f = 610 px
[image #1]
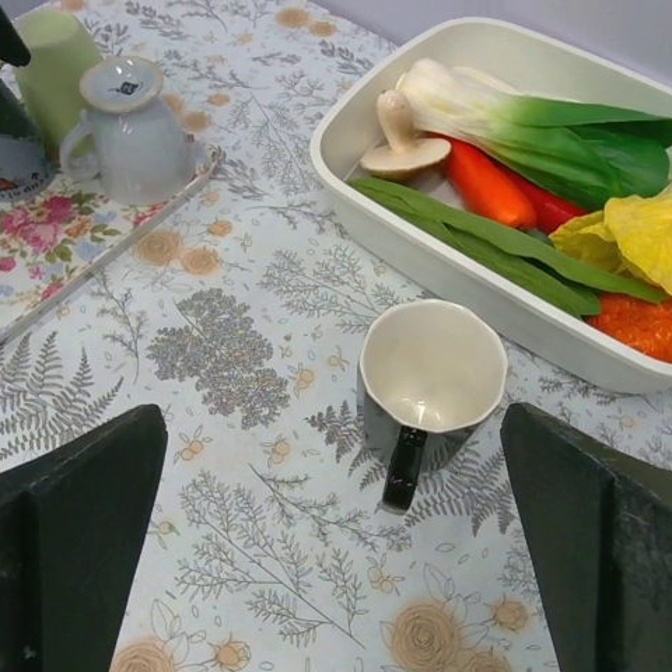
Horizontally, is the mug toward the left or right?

left

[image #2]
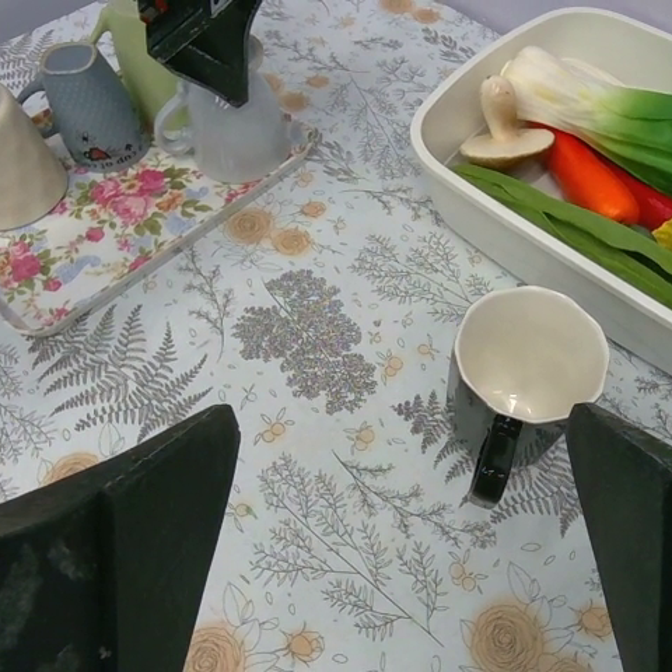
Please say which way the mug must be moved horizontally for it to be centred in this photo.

left

